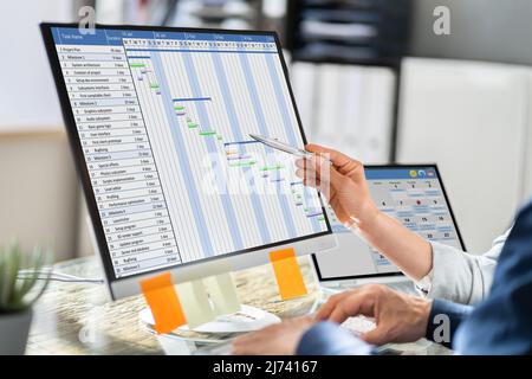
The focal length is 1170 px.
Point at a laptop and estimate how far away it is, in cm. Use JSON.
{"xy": [402, 205], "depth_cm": 225.8}
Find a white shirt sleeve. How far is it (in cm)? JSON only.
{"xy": [461, 272], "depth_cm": 204.8}
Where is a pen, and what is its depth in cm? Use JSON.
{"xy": [281, 146], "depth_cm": 196.2}
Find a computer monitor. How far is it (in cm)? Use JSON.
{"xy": [183, 149], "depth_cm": 186.4}
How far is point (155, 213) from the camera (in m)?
1.80
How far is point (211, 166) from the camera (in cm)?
189.3
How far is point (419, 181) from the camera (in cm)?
230.7
